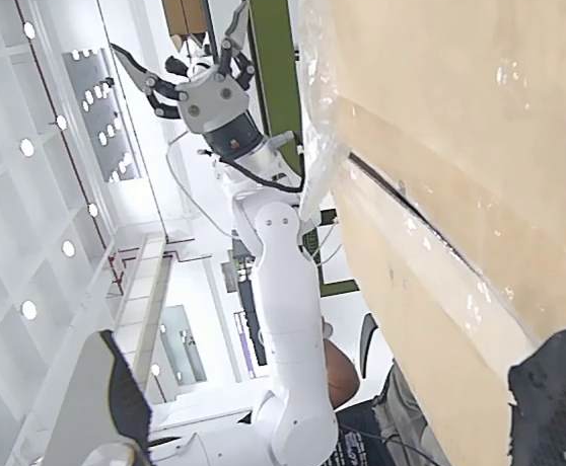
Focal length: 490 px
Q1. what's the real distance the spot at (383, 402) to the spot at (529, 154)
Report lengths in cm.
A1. 98.9

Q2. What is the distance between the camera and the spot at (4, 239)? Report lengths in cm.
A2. 605.3

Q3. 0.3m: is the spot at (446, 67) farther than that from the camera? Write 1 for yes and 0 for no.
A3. 0

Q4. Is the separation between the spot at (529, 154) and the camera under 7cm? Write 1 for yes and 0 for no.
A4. 0

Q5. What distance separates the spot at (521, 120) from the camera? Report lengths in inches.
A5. 4.0

